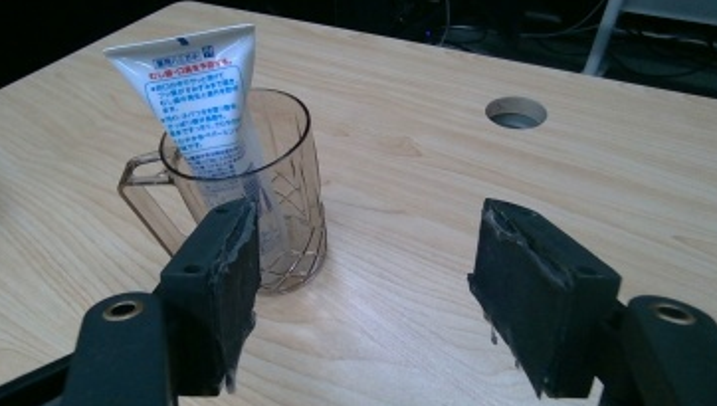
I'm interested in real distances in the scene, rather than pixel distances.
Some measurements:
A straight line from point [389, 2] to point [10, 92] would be 135.7 centimeters long.
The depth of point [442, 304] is 25.1 centimeters.
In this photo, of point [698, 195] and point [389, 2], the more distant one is point [389, 2].
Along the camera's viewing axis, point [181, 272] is 6.8 centimeters out.
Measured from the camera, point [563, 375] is 7.6 centimeters away.
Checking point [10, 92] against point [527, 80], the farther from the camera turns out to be point [10, 92].
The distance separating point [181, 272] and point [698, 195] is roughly 34.1 centimeters.
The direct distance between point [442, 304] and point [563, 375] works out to 17.7 centimeters.
